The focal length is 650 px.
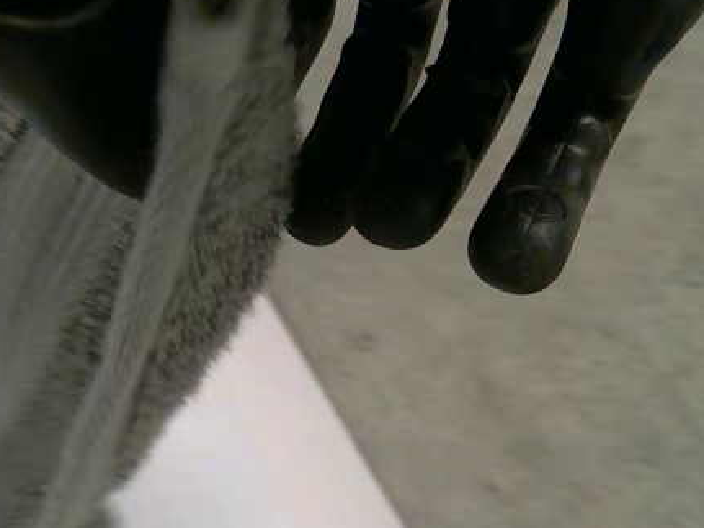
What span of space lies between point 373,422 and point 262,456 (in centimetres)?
18.2

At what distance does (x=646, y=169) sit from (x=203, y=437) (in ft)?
1.515

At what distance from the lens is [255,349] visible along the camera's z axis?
655 millimetres

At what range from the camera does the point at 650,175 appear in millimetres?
610

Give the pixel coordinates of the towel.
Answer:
(61, 402)

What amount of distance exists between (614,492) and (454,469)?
0.152 meters

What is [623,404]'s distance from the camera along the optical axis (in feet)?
2.003

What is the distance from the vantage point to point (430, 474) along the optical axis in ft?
2.215

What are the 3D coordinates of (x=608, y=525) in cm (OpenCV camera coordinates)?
(24.3, 24.8, 61.0)

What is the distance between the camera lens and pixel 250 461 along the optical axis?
1.740 ft

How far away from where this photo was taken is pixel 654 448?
599mm

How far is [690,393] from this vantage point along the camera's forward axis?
591 mm

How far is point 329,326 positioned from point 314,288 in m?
0.046

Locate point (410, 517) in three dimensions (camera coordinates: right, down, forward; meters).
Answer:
(0.063, 0.271, 0.680)

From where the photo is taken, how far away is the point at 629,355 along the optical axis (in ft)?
2.001
